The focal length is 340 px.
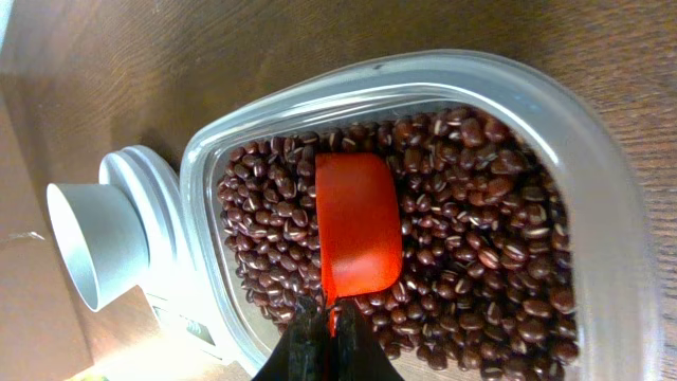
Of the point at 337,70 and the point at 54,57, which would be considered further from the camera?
the point at 54,57

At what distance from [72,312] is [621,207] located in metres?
1.212

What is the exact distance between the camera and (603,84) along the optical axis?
0.111 meters

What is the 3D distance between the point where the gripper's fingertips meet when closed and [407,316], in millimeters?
37

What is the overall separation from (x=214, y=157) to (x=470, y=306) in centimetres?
11.4

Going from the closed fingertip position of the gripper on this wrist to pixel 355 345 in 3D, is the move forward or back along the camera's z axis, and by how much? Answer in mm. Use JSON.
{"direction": "back", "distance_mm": 29}

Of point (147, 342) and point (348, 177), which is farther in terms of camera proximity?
point (147, 342)

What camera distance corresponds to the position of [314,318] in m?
0.079

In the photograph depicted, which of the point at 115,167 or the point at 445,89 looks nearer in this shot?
the point at 445,89

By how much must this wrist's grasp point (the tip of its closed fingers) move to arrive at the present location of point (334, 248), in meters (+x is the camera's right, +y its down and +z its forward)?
(0.000, -0.016, 0.016)

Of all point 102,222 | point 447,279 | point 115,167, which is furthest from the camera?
point 115,167

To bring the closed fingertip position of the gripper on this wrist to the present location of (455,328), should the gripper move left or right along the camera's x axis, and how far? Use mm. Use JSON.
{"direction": "right", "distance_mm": 39}

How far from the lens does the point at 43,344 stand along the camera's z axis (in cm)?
88.7

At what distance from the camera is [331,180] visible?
113 millimetres

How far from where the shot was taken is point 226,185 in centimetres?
15.8

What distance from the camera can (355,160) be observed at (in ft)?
0.377

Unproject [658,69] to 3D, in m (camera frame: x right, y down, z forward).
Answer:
(0.097, -0.036, 0.102)

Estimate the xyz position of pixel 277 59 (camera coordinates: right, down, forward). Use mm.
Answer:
(-34, -77, 204)

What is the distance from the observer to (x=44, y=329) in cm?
88.9

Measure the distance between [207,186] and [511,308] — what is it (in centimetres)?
12.9

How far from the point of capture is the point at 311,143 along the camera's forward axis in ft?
0.419

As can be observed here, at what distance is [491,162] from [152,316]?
1.725ft

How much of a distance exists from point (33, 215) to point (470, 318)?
1.140 meters

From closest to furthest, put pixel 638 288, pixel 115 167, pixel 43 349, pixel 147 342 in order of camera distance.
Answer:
pixel 638 288, pixel 115 167, pixel 147 342, pixel 43 349

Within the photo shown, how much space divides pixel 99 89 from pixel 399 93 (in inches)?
17.80

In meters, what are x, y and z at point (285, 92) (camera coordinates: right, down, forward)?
(-0.016, -0.031, 0.109)

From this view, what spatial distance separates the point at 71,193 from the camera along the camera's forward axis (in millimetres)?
282
